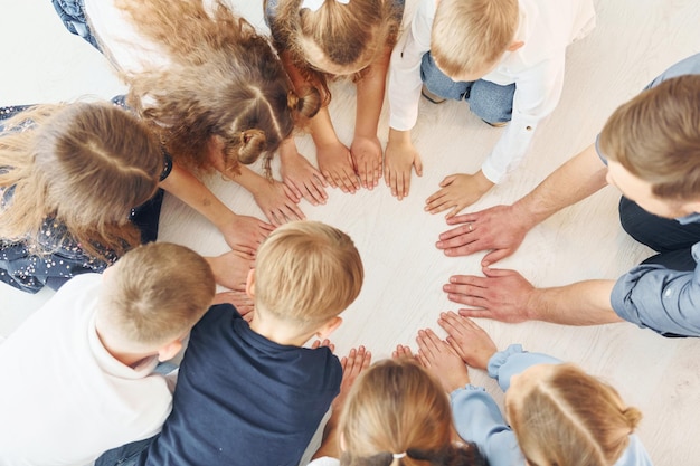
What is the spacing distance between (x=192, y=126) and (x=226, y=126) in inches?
3.2

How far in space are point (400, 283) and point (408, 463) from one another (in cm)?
56

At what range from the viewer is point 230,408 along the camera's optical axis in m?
0.90

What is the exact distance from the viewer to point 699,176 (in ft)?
2.48

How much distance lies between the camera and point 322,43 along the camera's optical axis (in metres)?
0.94

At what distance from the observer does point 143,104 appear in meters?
1.07

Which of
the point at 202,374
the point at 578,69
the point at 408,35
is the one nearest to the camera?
the point at 202,374

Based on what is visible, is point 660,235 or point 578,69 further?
point 578,69

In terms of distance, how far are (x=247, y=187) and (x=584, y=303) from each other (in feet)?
2.43

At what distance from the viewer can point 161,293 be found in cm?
84

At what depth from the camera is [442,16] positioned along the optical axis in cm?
90

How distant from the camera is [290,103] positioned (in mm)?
1037

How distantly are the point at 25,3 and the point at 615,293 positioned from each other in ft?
4.80

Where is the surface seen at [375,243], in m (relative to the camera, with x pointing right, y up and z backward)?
(0.06, -0.02, -1.27)

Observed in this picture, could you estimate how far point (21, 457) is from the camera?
3.05 ft

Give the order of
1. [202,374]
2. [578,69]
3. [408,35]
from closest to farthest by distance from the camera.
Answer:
[202,374] < [408,35] < [578,69]

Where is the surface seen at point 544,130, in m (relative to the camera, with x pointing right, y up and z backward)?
(0.44, 0.24, -1.33)

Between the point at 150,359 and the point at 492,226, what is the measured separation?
28.9 inches

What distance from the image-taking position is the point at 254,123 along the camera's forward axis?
101cm

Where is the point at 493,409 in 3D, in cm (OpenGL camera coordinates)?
(27, -33, -108)

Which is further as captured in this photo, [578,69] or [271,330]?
[578,69]

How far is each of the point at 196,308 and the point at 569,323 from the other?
2.45 ft

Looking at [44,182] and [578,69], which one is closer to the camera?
[44,182]
